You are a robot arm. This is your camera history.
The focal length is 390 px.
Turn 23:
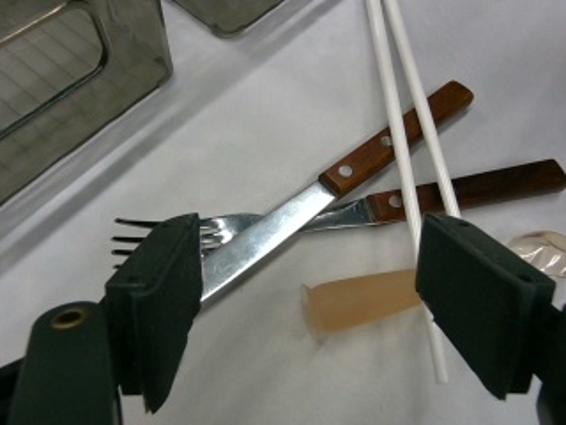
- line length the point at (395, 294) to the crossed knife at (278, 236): 51 mm.
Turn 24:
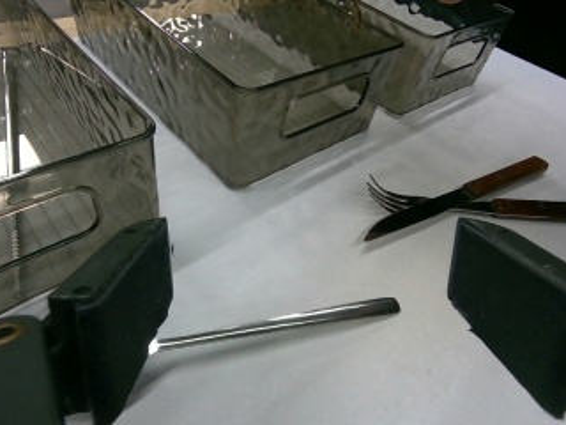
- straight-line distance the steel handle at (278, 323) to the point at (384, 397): 62 mm.
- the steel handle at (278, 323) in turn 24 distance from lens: 198 mm.
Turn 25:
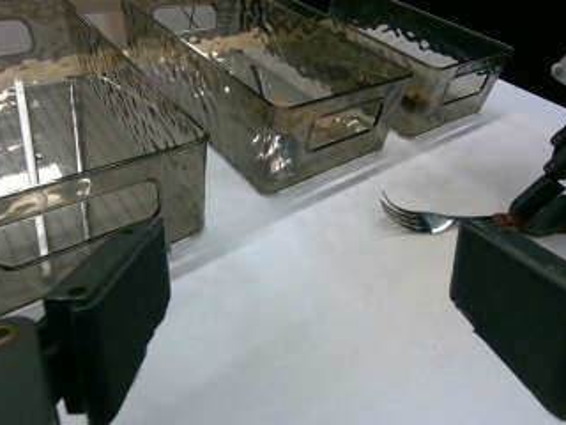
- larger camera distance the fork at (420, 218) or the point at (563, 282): The fork at (420, 218).
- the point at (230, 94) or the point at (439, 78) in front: The point at (230, 94).
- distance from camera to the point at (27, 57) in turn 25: 359 mm.
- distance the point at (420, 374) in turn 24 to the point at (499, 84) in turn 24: 385 mm.
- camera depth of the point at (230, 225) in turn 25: 273 mm.
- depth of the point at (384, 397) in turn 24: 182 mm.
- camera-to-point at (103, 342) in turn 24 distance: 64 mm.
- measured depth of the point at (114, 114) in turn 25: 345 mm.
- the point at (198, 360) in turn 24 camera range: 181 mm.
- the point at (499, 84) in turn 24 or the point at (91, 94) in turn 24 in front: The point at (91, 94) in turn 24.
